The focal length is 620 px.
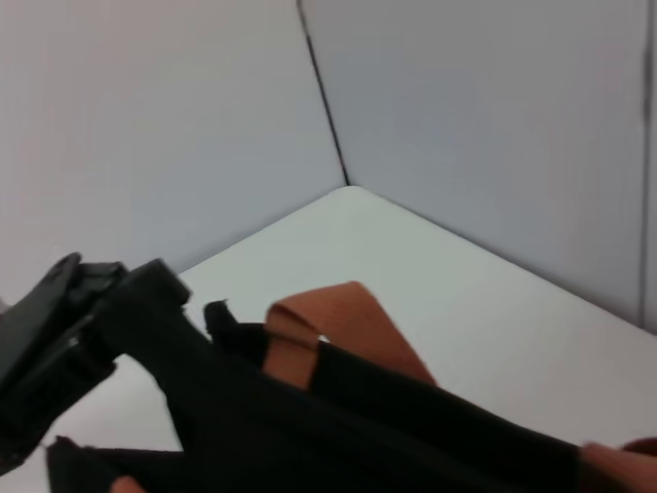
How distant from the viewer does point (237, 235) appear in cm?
74.2

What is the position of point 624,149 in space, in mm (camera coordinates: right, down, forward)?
(170, -58, 369)

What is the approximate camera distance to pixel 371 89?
61.4cm

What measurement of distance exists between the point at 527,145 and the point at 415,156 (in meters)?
0.169

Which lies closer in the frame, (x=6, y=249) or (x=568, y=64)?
(x=568, y=64)

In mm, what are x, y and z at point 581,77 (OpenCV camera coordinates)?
(145, -100, 369)

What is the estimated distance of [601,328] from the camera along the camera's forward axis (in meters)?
0.450

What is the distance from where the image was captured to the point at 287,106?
2.332 ft

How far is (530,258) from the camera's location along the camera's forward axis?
518mm

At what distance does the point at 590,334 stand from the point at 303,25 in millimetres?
430

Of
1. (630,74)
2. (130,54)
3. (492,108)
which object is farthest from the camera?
(130,54)

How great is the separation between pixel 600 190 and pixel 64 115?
18.63 inches

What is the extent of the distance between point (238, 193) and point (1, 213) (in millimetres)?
242

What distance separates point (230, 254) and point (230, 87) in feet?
0.587

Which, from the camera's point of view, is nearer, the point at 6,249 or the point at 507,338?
the point at 507,338

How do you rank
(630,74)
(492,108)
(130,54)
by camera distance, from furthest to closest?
(130,54) > (492,108) > (630,74)

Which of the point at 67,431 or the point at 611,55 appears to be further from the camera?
the point at 67,431

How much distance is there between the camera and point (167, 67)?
24.48 inches

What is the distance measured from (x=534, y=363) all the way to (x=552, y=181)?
12.9cm

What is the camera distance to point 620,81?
34.6 cm

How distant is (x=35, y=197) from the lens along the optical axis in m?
0.607

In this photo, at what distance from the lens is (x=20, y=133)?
1.893 feet

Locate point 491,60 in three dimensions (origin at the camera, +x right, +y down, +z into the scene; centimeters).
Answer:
(10.8, -13.0, 43.4)
